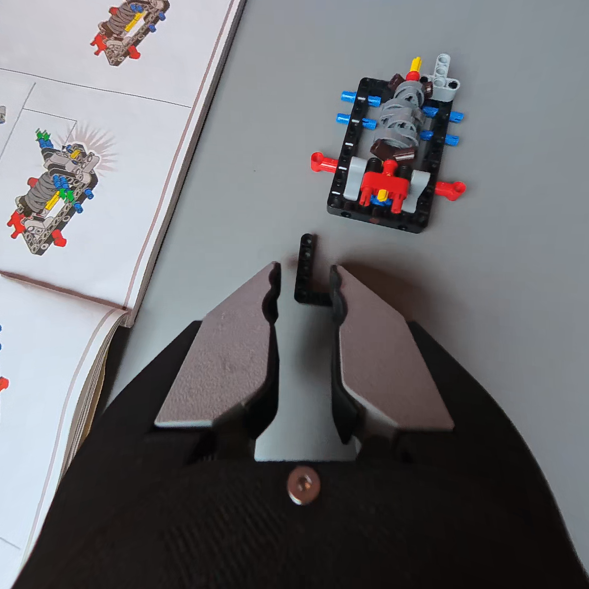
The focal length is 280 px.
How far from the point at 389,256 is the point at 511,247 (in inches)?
2.67

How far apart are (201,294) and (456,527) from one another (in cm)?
14.8

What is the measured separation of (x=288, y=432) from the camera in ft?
0.483

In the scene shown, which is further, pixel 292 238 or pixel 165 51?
pixel 165 51

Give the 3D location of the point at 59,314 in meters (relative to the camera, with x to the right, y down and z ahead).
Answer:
(-0.125, 0.011, 0.155)

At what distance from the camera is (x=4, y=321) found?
0.160m

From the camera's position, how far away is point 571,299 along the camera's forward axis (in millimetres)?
142

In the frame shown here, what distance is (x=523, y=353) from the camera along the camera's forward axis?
0.141 m

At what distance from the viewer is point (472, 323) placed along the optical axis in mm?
146

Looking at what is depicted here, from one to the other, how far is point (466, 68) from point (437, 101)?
0.038 m

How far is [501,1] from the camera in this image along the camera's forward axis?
17.1 centimetres

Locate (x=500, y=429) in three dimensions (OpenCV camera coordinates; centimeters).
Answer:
(4.7, 3.1, 6.1)

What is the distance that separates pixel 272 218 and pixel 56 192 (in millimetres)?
133

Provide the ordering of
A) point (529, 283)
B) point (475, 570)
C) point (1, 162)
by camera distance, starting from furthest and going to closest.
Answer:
point (1, 162) > point (529, 283) > point (475, 570)

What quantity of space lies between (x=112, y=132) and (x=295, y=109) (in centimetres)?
11.6

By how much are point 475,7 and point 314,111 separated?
0.126 metres

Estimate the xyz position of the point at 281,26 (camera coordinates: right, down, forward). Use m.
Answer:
(-0.008, -0.180, 0.184)

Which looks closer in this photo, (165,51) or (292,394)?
(292,394)

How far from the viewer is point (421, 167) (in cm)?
15.7

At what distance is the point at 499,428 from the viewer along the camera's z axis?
61 millimetres

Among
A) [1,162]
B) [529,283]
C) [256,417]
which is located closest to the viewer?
[256,417]

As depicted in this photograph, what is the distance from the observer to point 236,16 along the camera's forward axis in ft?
0.606

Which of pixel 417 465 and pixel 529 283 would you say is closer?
pixel 417 465
